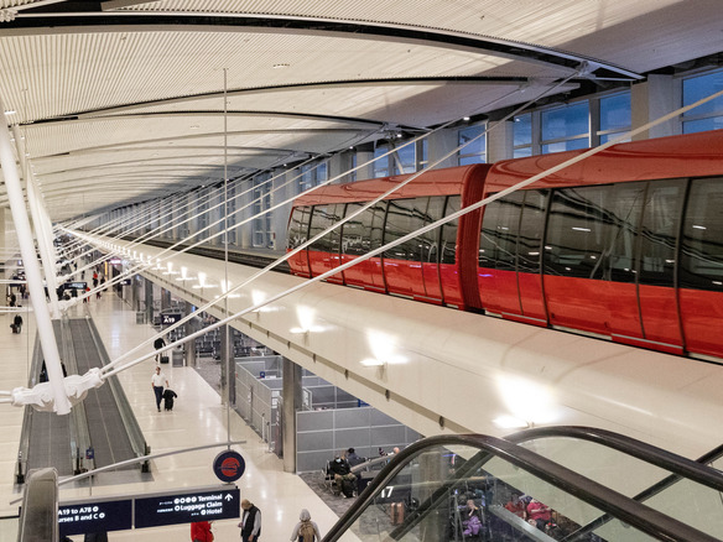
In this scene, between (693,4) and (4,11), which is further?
(693,4)

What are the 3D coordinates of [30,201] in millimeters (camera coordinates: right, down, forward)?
(-6761, -1430, 16401)

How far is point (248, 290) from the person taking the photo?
65.7ft

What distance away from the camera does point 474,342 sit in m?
9.72

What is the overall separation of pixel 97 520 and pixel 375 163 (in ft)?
68.7

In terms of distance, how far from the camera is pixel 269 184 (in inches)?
1814

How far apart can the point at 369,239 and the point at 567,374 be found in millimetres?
9081

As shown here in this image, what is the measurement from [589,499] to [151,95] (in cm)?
1501

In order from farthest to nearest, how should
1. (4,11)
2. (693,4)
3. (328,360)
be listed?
(328,360) > (693,4) > (4,11)

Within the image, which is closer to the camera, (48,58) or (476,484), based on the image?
(476,484)

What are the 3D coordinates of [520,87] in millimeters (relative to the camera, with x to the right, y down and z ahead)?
(3332, -3849, 16377)

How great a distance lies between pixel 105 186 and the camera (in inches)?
1909

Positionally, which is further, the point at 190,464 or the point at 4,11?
the point at 190,464

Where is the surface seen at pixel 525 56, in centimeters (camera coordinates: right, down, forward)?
(286, -374, 1361)

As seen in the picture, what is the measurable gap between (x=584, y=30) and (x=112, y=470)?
16.0 meters

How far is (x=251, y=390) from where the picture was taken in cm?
2540

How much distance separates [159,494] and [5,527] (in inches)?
111

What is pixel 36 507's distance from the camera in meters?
2.90

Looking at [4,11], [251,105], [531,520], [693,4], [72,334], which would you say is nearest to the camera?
[531,520]

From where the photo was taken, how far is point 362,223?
16982 mm

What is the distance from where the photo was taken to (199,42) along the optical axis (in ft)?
37.8

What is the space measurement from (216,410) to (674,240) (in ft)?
72.6

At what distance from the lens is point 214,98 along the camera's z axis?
1648 centimetres
